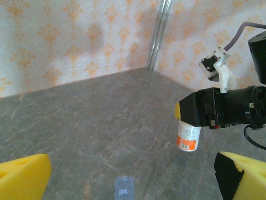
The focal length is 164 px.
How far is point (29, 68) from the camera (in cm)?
44.8
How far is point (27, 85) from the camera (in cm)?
46.5
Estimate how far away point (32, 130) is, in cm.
35.4
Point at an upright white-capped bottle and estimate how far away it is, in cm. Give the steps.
Pixel: (187, 136)
Edge pixels: (177, 135), (198, 138)
Span in the image = √((198 - 177)² + (138 - 135)²) = 21 px
Actual span ≈ 4.3 cm
Distance from the camera = focal length × actual span / span in the image = 164 × 4.3 / 21 = 33.6 cm
